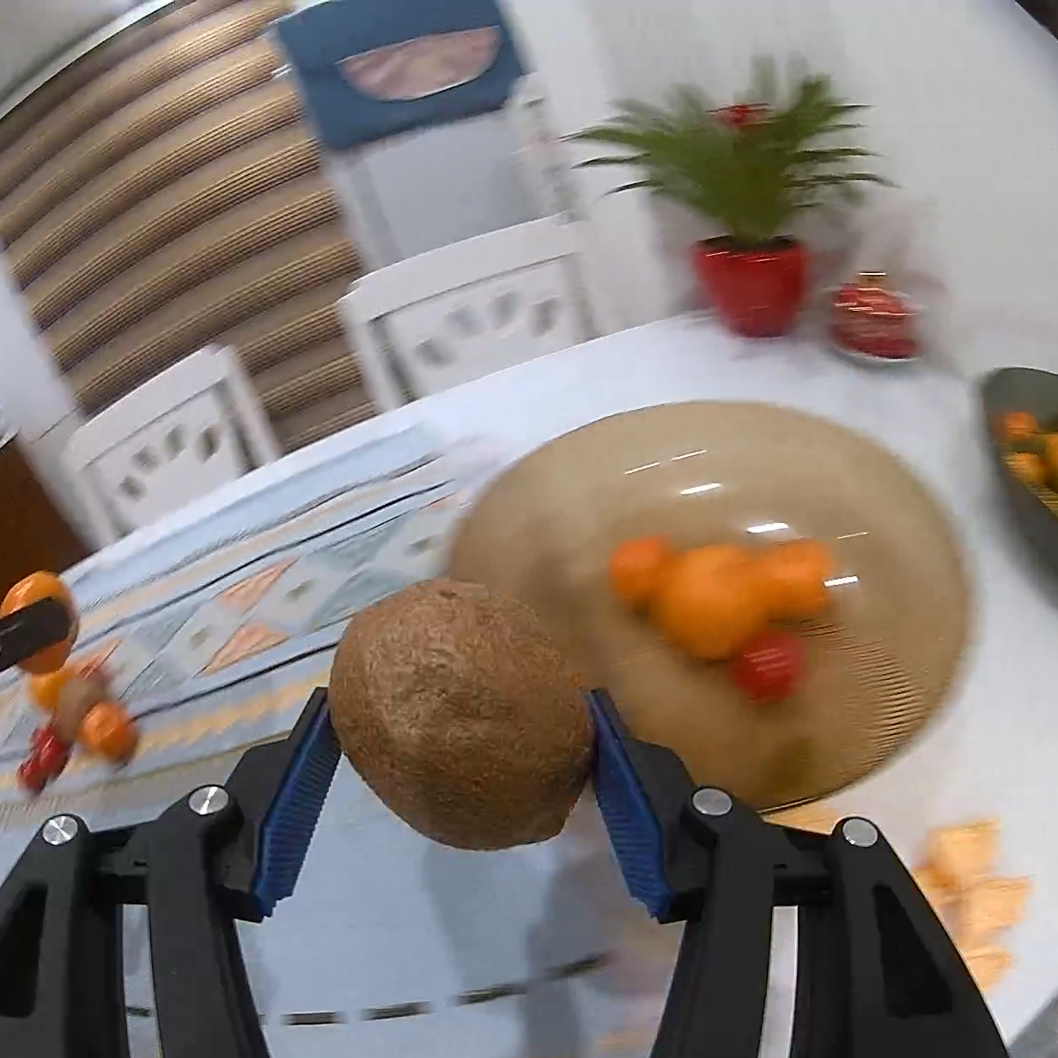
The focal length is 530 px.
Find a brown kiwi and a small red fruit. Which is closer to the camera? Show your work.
Brown kiwi: at (455, 703), depth ~ 9.2 cm
Small red fruit: at (769, 665), depth ~ 21.2 cm
Depths: 9.2 < 21.2
Closer to the camera: brown kiwi
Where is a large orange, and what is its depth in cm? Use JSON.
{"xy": [708, 606], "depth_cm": 23.4}
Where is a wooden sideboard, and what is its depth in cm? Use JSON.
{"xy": [21, 540], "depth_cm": 137.8}
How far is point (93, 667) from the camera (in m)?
0.402
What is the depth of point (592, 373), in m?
0.563
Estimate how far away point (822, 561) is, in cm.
23.2
